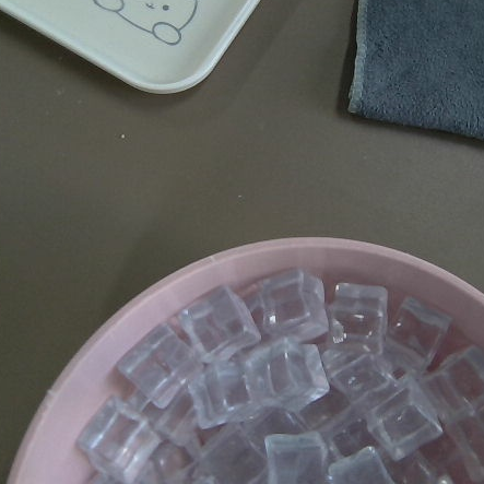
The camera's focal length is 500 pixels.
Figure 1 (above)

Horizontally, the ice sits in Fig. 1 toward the left.
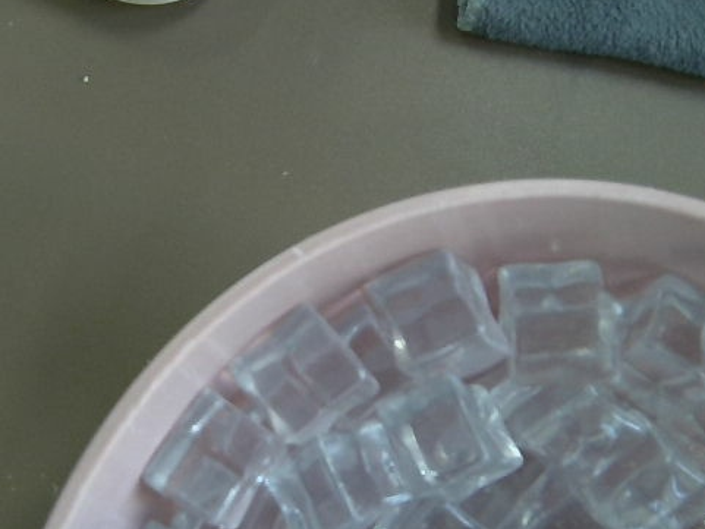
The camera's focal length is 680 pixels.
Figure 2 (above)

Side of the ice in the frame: left.
